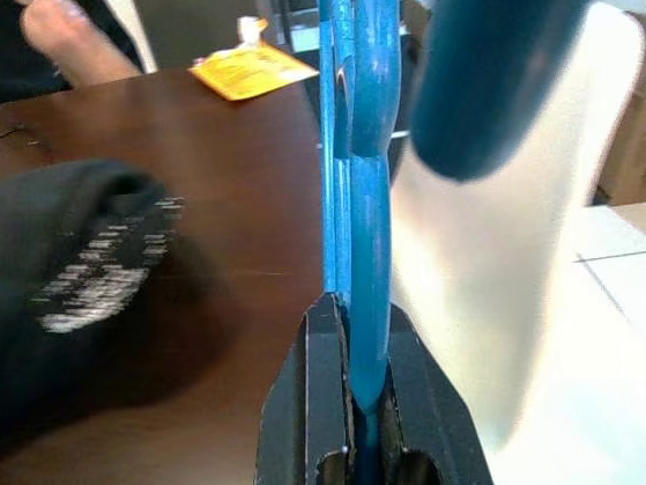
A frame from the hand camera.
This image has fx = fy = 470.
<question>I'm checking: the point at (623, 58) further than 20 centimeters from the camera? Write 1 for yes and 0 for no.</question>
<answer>1</answer>
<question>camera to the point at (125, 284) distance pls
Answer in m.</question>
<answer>approximately 0.209 meters</answer>
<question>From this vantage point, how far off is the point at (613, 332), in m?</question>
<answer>approximately 1.018 meters</answer>
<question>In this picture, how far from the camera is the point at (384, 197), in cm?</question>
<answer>approximately 6.6 centimeters</answer>
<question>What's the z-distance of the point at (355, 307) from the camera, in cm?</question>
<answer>approximately 6.8 centimeters</answer>
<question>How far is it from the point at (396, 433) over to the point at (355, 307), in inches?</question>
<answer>approximately 0.7 inches</answer>
